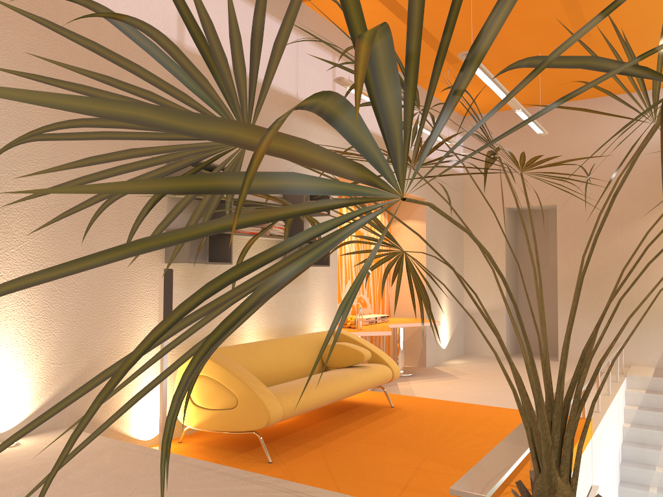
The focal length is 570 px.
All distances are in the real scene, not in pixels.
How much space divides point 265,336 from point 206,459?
5.29 ft

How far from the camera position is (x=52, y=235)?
3.61 m

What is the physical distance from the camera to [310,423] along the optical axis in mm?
4921

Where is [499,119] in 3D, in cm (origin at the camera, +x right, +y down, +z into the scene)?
(296, -227, 1011)

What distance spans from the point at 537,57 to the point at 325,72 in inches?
232

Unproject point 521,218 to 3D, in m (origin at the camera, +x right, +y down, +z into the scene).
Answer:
(0.71, -0.11, 2.14)

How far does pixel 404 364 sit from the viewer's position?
29.4ft

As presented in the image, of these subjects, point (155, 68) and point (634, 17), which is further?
point (634, 17)

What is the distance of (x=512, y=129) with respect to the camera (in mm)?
779

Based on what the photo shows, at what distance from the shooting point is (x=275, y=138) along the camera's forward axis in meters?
0.50

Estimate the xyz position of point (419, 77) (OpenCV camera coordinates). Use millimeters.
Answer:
(1289, -2498, 8377)

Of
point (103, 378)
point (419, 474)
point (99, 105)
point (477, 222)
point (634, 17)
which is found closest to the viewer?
point (99, 105)

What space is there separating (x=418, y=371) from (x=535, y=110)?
16.1 ft

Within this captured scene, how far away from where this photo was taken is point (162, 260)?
4.38 meters

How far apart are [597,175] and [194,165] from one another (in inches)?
282

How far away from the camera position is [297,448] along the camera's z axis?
13.9 ft

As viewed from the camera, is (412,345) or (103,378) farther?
(412,345)

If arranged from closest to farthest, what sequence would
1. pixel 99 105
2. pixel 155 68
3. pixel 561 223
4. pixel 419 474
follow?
1. pixel 99 105
2. pixel 419 474
3. pixel 155 68
4. pixel 561 223

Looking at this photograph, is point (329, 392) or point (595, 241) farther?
point (329, 392)

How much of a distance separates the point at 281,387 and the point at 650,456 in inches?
211

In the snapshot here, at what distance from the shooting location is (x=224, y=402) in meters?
4.03

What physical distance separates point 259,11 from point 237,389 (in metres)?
3.10

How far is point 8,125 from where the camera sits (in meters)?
3.39
